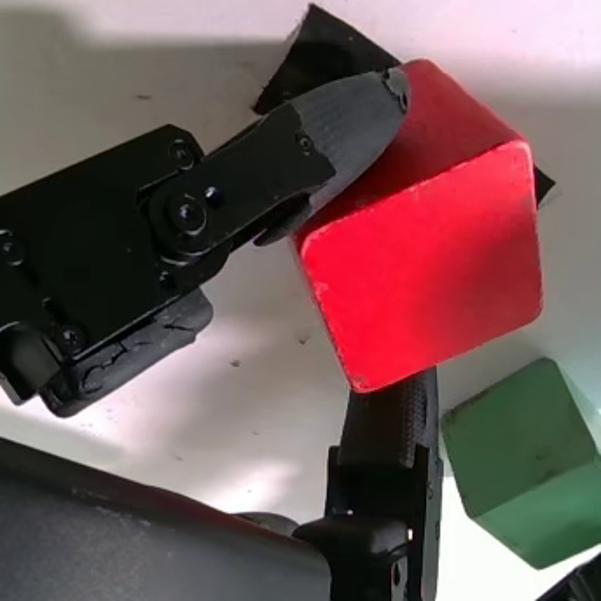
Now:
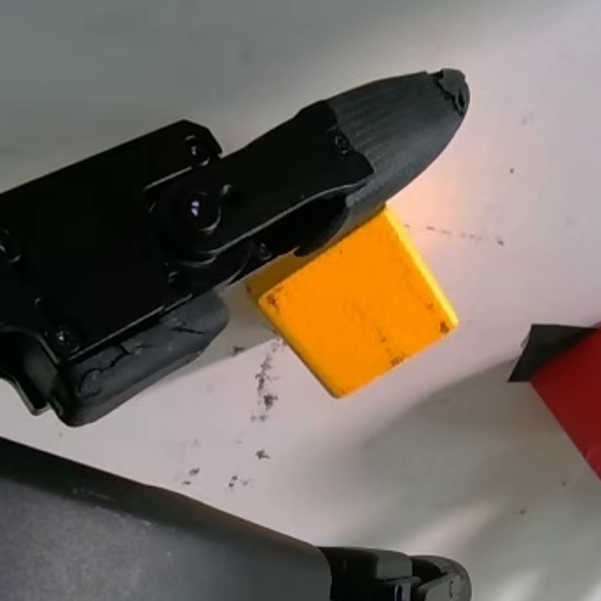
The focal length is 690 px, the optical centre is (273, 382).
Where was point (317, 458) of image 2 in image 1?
out of view
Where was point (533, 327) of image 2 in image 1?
[316, 13]
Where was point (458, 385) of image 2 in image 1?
[173, 76]
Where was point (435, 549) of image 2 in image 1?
hidden
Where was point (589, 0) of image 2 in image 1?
out of view
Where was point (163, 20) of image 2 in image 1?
out of view
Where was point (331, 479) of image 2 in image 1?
out of view
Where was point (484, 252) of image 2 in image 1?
out of view
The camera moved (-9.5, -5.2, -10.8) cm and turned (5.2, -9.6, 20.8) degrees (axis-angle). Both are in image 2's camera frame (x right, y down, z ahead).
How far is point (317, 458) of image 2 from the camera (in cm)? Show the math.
In image 1: out of view, so can't triangulate
Depth ≈ 29.9 cm
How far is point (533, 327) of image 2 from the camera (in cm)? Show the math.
In image 1: (316, 13)
Lens distortion: small
Without the rotation = (316, 13) rotated by (-5.2, 9.6, -20.8) degrees = (308, 74)
Parallax in y = 74 - 327 = -253 px
Pixels from centre = 74 - 382 = -308 px
Depth = (focal length × move down - pixels from centre × move ahead) / parallax = (690 × (-5.2) - (-308) × (-10.8)) / (-253) = (-3588 - 3326.4) / (-253) = -6914.4 / (-253) = 27.3 cm
